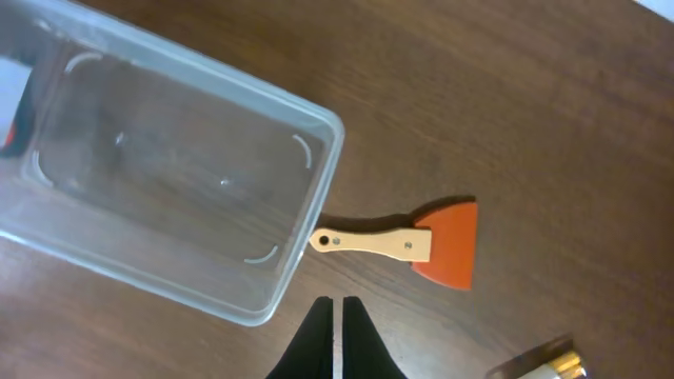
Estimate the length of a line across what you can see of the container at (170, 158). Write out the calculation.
Physical size ≈ 25.4 cm
Edges: (97, 271), (183, 47)
Size in pixels = √((183 − 97)² + (271 − 47)²) = 240 px
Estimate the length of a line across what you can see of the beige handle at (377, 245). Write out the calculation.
Physical size ≈ 12.7 cm
Edges: (311, 245), (430, 245)
Size in pixels = 430 − 311 = 119 px
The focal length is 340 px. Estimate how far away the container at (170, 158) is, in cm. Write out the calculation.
Depth = focal length × physical size / size in pixels = 340 × 25.4 / 240 = 36.0 cm
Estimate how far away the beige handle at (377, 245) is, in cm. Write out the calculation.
Depth = focal length × physical size / size in pixels = 340 × 12.7 / 119 = 36.3 cm
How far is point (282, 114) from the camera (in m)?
0.354
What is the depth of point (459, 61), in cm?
37.7
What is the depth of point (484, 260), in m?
0.385
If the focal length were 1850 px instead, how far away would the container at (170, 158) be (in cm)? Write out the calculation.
Depth = focal length × physical size / size in pixels = 1850 × 25.4 / 240 = 195.8 cm
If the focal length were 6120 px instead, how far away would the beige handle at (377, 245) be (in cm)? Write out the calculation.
Depth = focal length × physical size / size in pixels = 6120 × 12.7 / 119 = 653.1 cm
